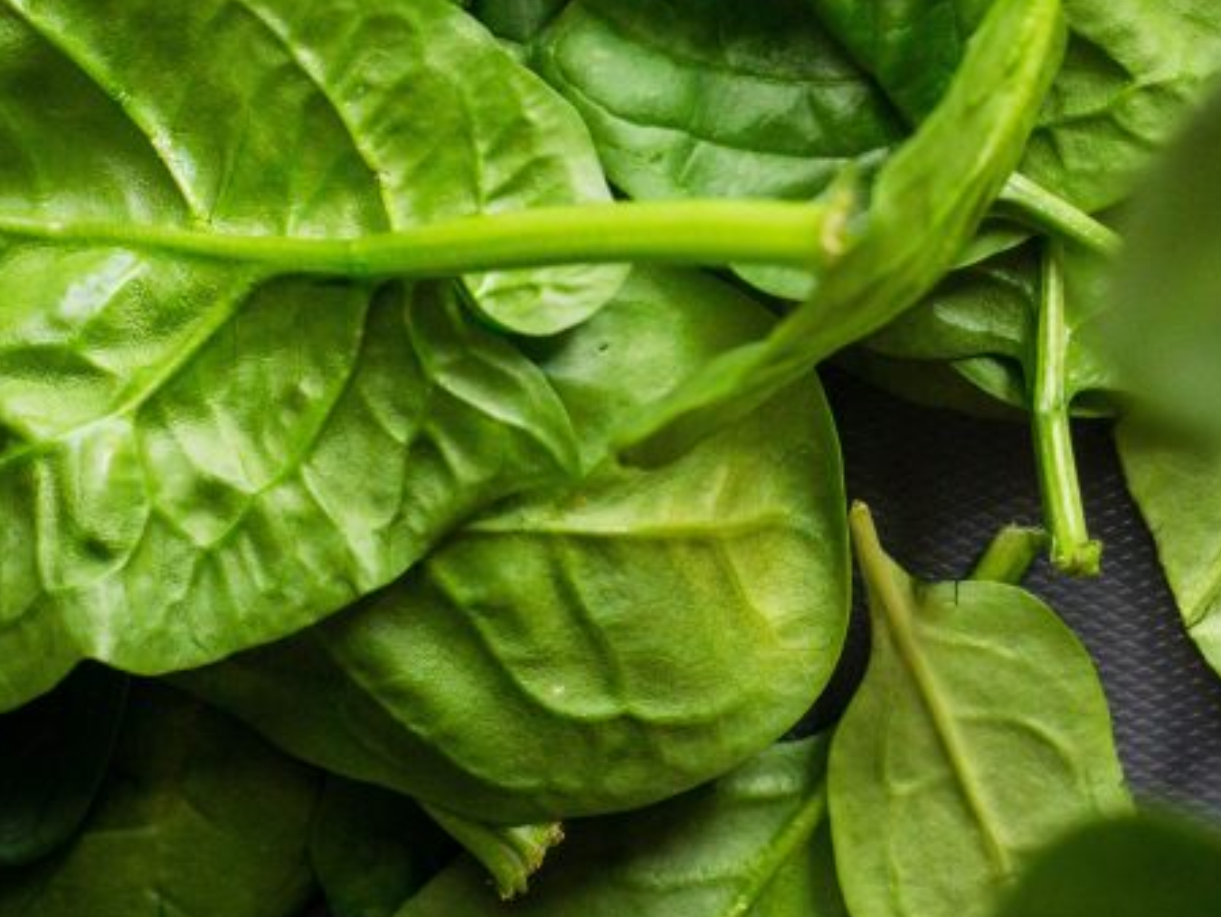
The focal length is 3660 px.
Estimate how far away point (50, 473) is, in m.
0.275
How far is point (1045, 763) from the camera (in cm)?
29.5
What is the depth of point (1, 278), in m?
0.279
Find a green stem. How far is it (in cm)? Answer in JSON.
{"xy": [1059, 424], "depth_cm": 29.0}
